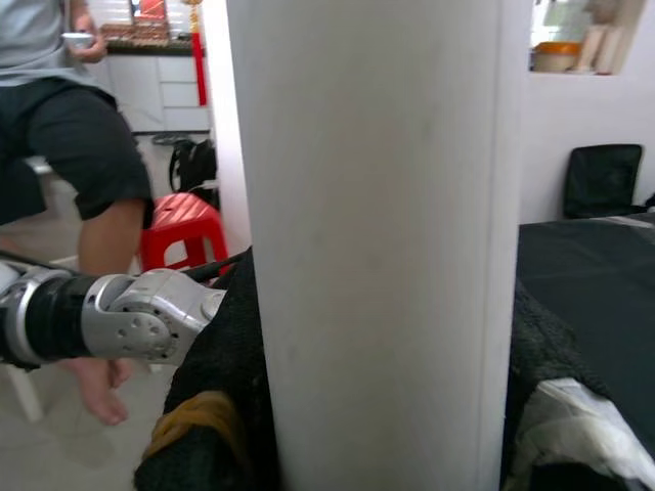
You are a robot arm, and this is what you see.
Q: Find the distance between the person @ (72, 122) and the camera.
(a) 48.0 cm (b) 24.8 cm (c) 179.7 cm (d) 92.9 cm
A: (d)
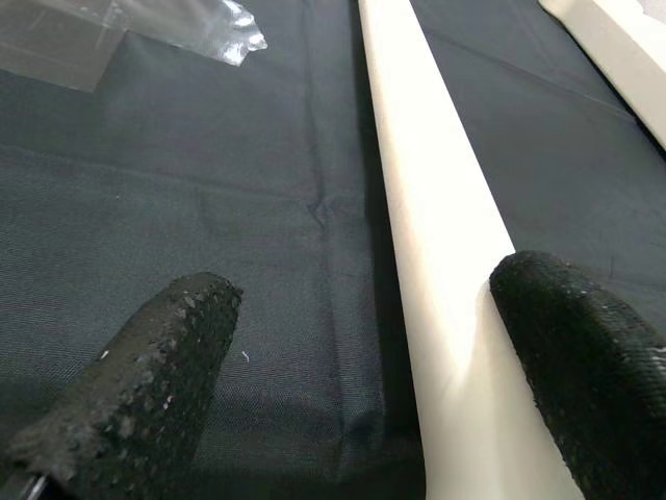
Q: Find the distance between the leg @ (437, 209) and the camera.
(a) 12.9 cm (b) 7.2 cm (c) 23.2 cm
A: (a)
